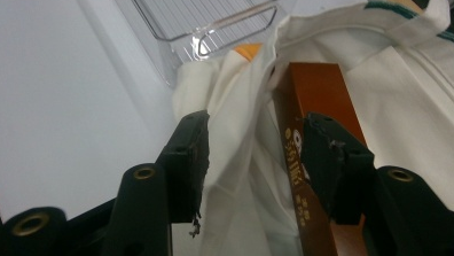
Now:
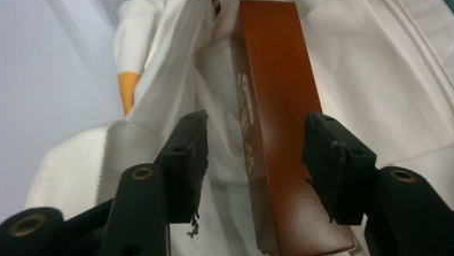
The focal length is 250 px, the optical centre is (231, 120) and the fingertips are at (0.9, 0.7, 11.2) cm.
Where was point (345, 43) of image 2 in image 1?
[385, 99]
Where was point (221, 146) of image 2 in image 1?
[272, 198]
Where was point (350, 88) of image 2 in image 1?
[390, 141]
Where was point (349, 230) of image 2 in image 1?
out of view
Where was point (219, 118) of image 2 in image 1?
[269, 171]
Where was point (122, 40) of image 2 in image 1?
[182, 98]
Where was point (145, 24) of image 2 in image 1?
[203, 83]
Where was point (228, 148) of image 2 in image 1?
[279, 200]
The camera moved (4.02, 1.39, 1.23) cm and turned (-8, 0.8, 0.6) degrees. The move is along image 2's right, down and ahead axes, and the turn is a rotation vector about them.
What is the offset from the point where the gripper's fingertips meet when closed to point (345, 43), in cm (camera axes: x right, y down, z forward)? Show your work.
In image 1: (385, 99)
Lens distortion: small
Without the rotation = (385, 99) rotated by (8, -0.8, -0.6) degrees = (383, 62)
Shift in x = 383 - 345 = 38 px
Pixels from centre = 383 - 231 = 152 px
Depth = (focal length × move right - pixels from centre × move ahead) / shift = (250 × 4.02 - 152 × 1.23) / 38 = (1005 - 186.96) / 38 = 818.04 / 38 = 21.5 cm
Right of the camera ≈ 9.9 cm
Down from the camera ≈ -6.7 cm
Offset = (right, down, depth) - fingertips = (9.9, -6.7, 21.5) - (0.9, 0.7, 11.2) = (9.0, -7.4, 10.3) cm
Between the fingers? no
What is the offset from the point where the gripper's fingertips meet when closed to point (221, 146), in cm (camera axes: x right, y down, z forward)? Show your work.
In image 1: (272, 198)
Lens distortion: small
Without the rotation = (272, 198) rotated by (8, -0.8, -0.6) degrees = (268, 161)
Shift in x = 268 - 221 = 47 px
Pixels from centre = 268 - 231 = 37 px
Depth = (focal length × move right - pixels from centre × move ahead) / shift = (250 × 4.02 - 37 × 1.23) / 47 = (1005 - 45.51) / 47 = 959.49 / 47 = 20.4 cm
Right of the camera = (x - centre x) × depth / focal length = (221 - 231) × 20.4 / 250 = -0.8 cm
Down from the camera = (y - centre y) × depth / focal length = (146 - 120) × 20.4 / 250 = 2.1 cm
Offset = (right, down, depth) - fingertips = (-0.8, 2.1, 20.4) - (0.9, 0.7, 11.2) = (-1.7, 1.4, 9.2) cm
Between the fingers? no
